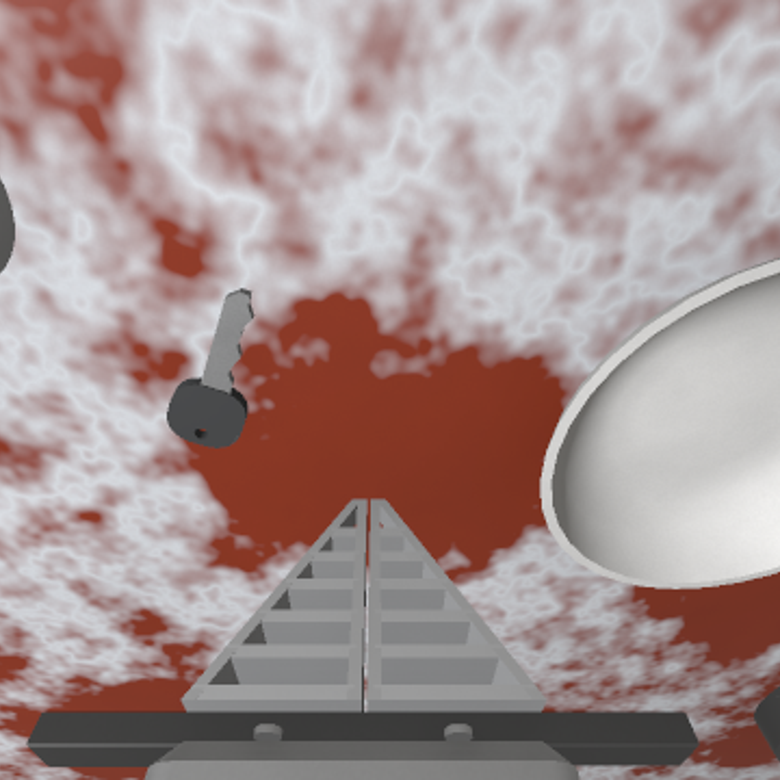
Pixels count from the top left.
Ignoring left-right and up-down, how far ahead of the fingers along the approach axis is the bowl at [778, 414]? -> 1.9 cm
Ignoring left-right and up-down, how far ahead of the fingers along the approach axis is the key at [215, 386]? -> 1.6 cm
Ignoring left-right and up-down, how far ahead of the fingers along the approach axis is the spot at pixel [228, 445]? -> 1.5 cm
Ignoring left-right and up-down, how far ahead of the fingers along the approach axis is the spot at pixel [605, 406]? -> 1.7 cm
Tell me the sideways offset of the key at [215, 386] relative to the end effector. -> Left 4.2 cm
I need to line up with the bowl at [778, 414]. How far sideways? -> Right 12.2 cm
In which lateral direction, left or right, does the spot at pixel [605, 406] sit relative to the gripper? -> Right
